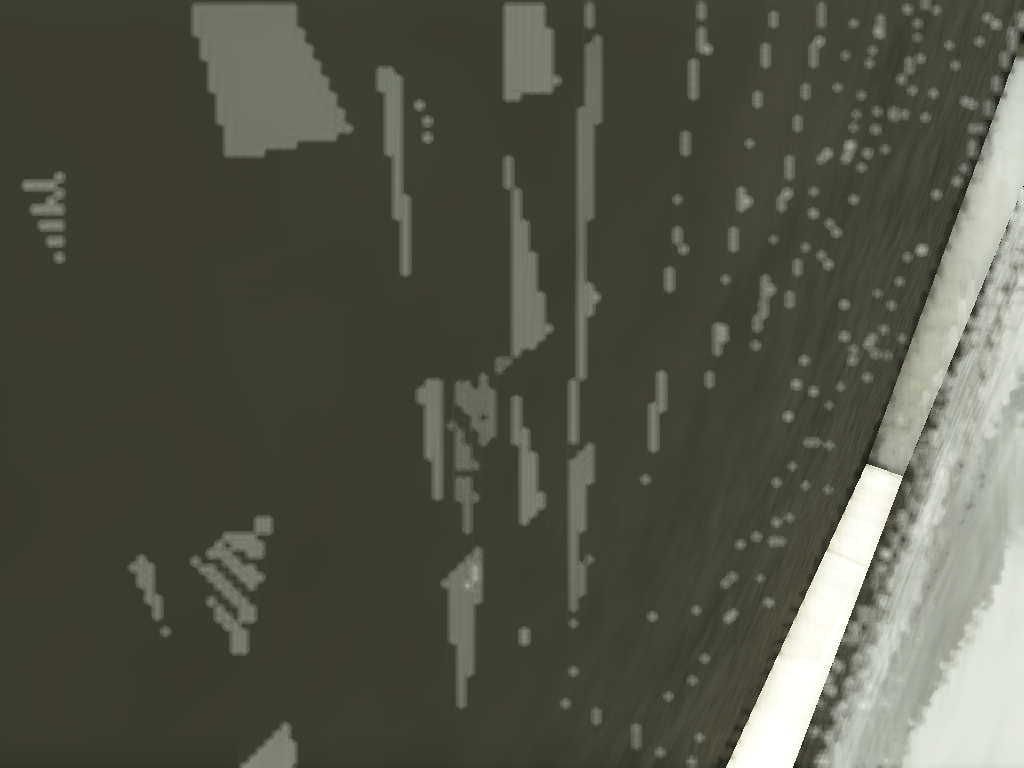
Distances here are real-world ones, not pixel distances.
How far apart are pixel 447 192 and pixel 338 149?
24 mm

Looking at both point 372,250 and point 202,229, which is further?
point 372,250

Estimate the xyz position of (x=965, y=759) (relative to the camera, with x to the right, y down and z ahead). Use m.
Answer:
(0.086, 0.071, 0.117)

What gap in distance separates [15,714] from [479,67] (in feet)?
0.37

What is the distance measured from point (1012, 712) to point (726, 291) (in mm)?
174

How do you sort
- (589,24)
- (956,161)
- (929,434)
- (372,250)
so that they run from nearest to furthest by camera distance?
(372,250) → (589,24) → (956,161) → (929,434)

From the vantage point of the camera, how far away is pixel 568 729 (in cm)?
27.0

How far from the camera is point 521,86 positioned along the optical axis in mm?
114

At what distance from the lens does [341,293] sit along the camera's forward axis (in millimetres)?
96

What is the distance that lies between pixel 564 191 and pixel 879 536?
192.4 cm

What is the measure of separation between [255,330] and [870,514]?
2.04 metres

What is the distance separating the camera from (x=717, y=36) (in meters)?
0.17

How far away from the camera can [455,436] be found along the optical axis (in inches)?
5.21

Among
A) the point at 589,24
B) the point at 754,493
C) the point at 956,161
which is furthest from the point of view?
the point at 956,161

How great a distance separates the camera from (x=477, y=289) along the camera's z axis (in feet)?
0.40

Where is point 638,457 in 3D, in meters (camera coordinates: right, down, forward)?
(0.047, 0.027, 0.229)

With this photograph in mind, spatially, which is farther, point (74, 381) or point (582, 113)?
point (582, 113)

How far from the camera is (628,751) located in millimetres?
391

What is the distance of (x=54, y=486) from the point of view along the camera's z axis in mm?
72

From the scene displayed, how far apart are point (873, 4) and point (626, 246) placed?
23.0cm

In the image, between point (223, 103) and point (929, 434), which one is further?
point (929, 434)

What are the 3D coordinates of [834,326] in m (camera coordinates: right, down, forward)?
(0.266, -0.047, 0.509)

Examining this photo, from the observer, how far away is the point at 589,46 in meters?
0.13
